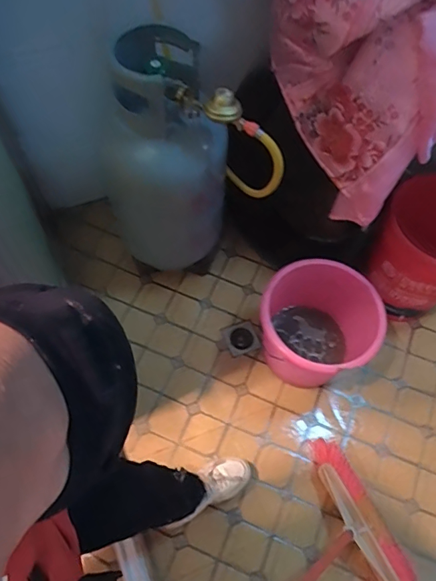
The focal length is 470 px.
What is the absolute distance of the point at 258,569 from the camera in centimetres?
118.1

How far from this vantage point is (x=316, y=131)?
117.4cm

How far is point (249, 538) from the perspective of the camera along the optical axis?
121.3 cm

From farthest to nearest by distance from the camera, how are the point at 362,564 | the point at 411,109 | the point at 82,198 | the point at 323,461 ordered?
the point at 82,198
the point at 323,461
the point at 362,564
the point at 411,109

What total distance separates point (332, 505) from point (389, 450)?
0.242 m

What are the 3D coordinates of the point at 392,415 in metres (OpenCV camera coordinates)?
(0.528, 0.376, 1.404)

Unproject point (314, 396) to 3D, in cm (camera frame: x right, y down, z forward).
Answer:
(29.2, 32.0, 140.5)

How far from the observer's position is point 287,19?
105.4cm

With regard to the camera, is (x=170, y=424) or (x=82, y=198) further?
(x=82, y=198)

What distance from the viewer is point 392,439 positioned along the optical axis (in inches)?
53.48

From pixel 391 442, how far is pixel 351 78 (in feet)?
3.254

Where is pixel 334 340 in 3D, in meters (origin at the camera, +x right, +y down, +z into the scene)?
(0.356, 0.154, 1.418)

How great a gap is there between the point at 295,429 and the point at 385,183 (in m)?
0.728

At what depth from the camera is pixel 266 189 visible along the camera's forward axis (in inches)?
46.02

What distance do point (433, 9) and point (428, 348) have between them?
98.9cm

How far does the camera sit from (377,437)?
136.0cm

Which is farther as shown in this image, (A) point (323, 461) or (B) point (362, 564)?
(A) point (323, 461)

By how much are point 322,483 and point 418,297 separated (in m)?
0.596

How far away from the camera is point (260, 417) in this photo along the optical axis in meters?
1.377

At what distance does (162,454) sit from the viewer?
1.307 metres

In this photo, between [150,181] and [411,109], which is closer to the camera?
[411,109]

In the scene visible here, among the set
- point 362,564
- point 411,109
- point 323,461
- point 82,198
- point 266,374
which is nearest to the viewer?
point 411,109

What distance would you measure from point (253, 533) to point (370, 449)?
0.411 m
